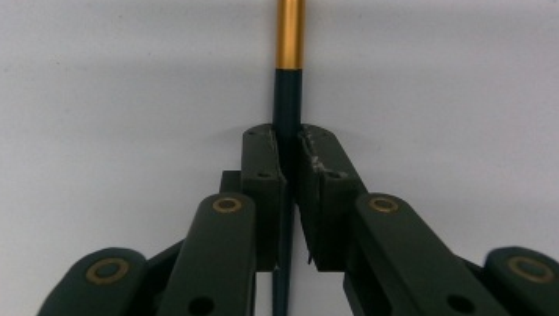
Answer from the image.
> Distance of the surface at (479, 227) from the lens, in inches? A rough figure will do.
4 in.
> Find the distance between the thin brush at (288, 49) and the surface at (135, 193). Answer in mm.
64 mm.
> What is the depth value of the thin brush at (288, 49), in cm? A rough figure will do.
9 cm.
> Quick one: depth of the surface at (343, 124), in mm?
99 mm.
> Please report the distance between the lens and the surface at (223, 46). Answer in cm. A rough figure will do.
9 cm.
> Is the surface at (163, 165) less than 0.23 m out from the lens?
Yes.
